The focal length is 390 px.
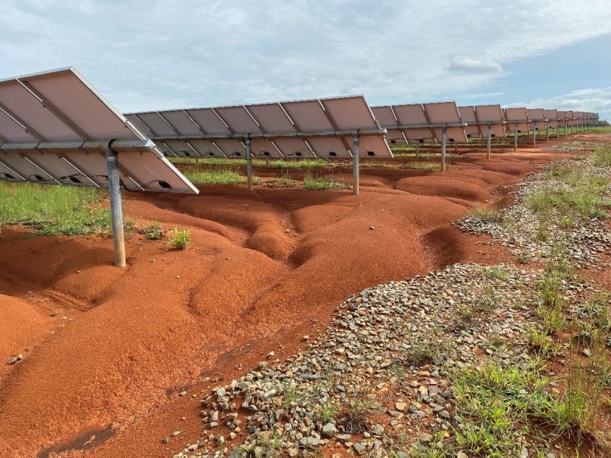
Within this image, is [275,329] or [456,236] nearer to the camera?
[275,329]

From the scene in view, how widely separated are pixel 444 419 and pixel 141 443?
9.05 feet

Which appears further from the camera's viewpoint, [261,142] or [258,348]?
[261,142]

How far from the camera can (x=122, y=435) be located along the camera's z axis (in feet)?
12.4

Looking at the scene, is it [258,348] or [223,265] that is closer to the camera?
[258,348]

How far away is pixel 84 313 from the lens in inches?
221

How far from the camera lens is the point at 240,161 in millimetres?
28328

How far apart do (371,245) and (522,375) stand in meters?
4.77

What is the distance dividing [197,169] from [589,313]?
64.7 feet

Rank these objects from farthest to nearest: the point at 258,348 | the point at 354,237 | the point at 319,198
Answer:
the point at 319,198
the point at 354,237
the point at 258,348

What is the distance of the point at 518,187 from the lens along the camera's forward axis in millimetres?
16062

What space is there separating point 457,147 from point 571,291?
33.8 metres

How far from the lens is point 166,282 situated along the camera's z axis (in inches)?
260

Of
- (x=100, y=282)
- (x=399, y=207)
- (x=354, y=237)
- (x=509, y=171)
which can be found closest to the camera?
(x=100, y=282)

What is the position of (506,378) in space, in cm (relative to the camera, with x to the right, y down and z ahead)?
(193, 143, 369)

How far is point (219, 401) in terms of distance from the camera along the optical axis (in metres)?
3.91

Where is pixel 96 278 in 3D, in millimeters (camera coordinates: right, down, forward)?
(-3539, 839, 6547)

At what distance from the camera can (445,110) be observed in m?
19.9

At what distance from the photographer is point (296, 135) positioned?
1435 cm

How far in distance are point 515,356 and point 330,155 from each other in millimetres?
12174

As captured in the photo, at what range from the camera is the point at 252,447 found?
3203 millimetres

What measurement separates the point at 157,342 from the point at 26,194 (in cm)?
934

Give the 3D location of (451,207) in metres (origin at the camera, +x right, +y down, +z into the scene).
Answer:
(4.49, -0.66, 11.88)
